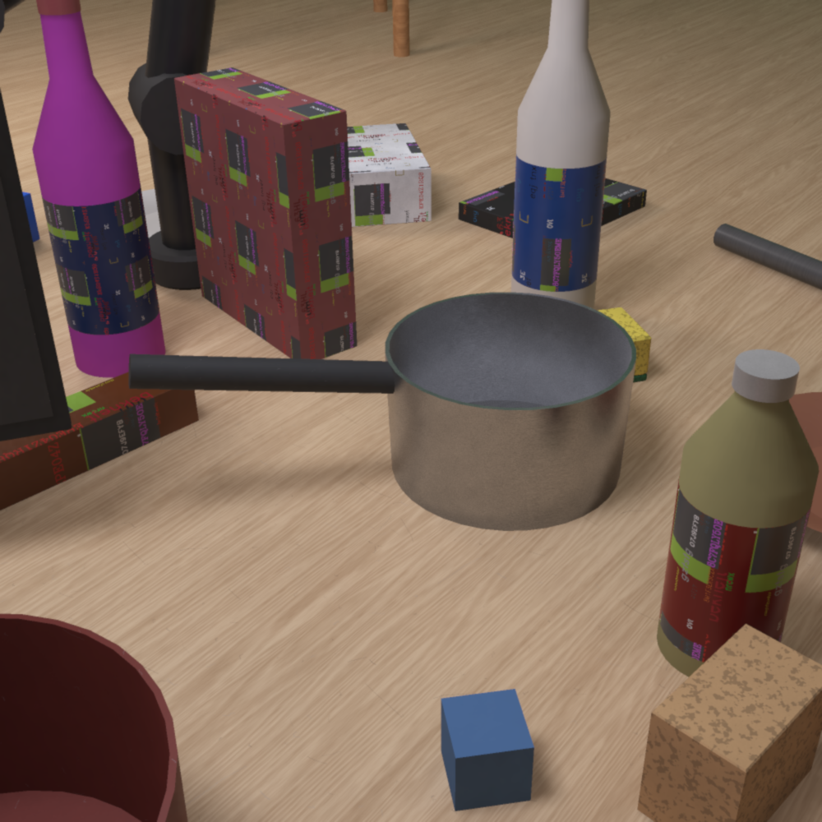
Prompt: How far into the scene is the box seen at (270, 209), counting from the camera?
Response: 85.3 cm.

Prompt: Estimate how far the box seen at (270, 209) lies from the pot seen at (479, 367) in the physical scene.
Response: 21.0 cm.

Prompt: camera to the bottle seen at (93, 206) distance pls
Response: 81.4 cm.

